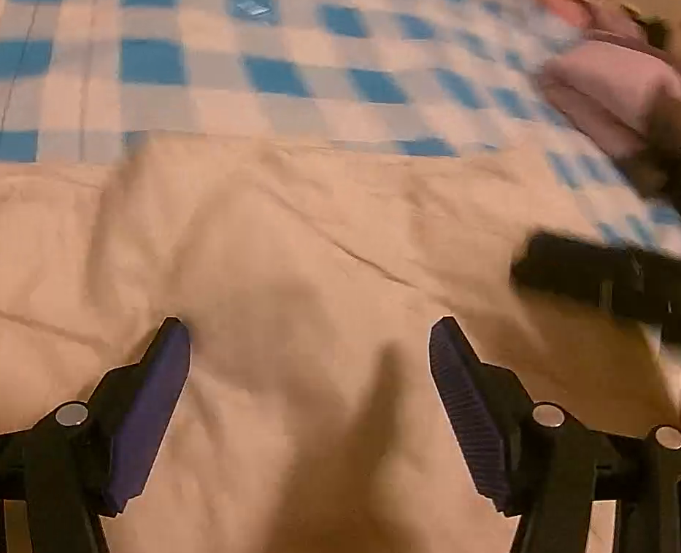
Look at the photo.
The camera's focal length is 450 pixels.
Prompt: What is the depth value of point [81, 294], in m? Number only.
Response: 0.162

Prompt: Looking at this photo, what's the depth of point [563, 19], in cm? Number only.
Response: 81.5

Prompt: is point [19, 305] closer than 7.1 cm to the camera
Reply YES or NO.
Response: NO

